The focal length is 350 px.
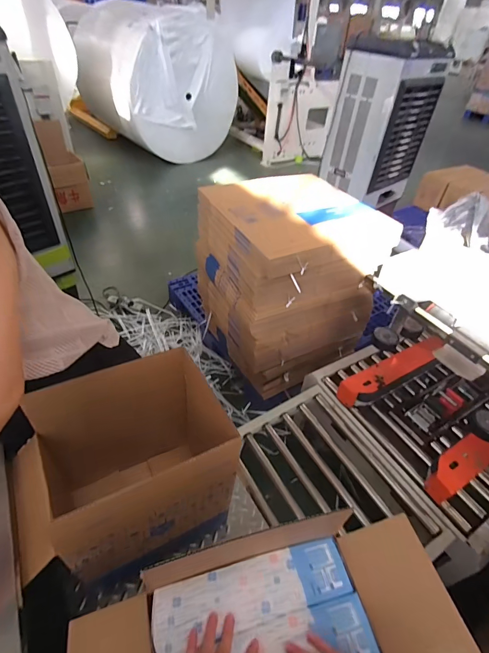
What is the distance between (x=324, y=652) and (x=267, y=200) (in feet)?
4.122

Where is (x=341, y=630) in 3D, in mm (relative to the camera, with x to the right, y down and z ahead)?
(152, 476, 546)

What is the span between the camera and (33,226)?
4.810 ft

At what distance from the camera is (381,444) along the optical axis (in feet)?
3.725

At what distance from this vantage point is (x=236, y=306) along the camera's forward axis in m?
1.336

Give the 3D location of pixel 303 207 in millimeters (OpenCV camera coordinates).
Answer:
(254, -511, 1502)

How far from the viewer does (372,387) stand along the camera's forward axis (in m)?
1.161

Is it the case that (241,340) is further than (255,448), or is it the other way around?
(241,340)

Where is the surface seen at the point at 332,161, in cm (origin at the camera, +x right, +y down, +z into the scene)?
(58.2, -108.6, 230.1)

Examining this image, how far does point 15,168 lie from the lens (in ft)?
4.279

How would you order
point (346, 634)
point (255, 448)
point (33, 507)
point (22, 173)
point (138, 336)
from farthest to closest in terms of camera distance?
point (138, 336) > point (22, 173) > point (255, 448) > point (33, 507) > point (346, 634)

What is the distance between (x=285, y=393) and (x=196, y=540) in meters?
0.851

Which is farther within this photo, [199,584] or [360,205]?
[360,205]

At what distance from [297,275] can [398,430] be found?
2.045ft

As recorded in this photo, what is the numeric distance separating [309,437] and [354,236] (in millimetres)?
806

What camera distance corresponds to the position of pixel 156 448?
1015mm

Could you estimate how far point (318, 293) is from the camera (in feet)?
4.314

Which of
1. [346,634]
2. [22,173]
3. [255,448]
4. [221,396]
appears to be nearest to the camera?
[346,634]

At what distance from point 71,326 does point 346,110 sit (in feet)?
6.998

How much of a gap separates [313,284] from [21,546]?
106.1 cm

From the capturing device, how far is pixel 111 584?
0.819 m

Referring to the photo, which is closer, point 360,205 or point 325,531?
point 325,531

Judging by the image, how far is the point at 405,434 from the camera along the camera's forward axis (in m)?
1.159
